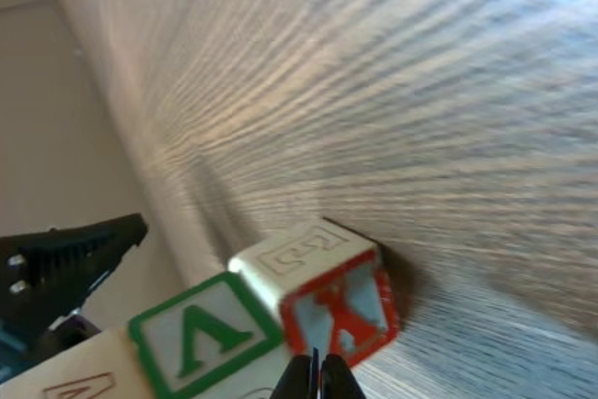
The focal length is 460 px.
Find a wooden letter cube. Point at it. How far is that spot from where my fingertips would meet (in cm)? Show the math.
Where the fingertips would meet: pixel (317, 375), depth ≈ 9.5 cm
Wooden letter cube: pixel (312, 271), depth ≈ 10.9 cm
Forward = object depth − fingertip depth = 10.9 − 9.5 = 1.4 cm
Right of the fingertips ≈ -0.1 cm
Down from the fingertips ≈ -1.9 cm
Straight-line distance = √(forward² + right² + down²) = √(1.4² + (-0.1)² + (-1.9)²) = 2.4 cm
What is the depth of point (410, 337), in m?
0.12
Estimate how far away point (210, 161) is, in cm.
23.0
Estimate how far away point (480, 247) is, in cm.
8.2
